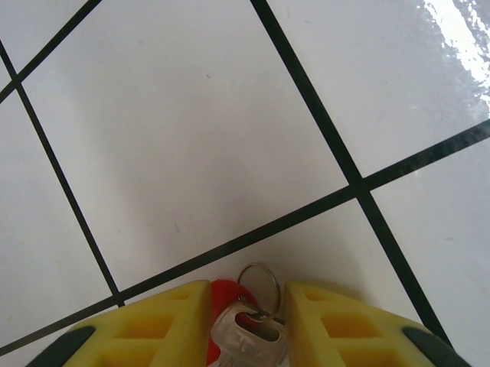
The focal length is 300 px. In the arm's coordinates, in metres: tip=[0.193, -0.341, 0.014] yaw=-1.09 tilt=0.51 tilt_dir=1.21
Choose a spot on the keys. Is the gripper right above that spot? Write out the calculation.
Keys: at (243, 332)
Going straight down, the gripper lands at: (253, 288)
Error right in the picture ≈ 0.000 m
Error up in the picture ≈ -0.011 m
Picture right, in the arm's axes = (cos(yaw), sin(yaw)) = (cos(-1.09), sin(-1.09)) = (0.462, -0.887)
Picture up, in the arm's axes = (-sin(yaw), cos(yaw)) = (0.887, 0.462)
Move = error right × picture right + error up × picture up = 0.000 × (0.462, -0.887) + (-0.011) × (0.887, 0.462) = (-0.010, -0.005) m
Target = tip + move = (0.193, -0.341) + (-0.010, -0.005) = (0.183, -0.346) m
Length of the move = √((-0.010)² + (-0.005)²) = 0.011 m
Lined up (within 0.02 m)? 0.011 < 0.02, so yes
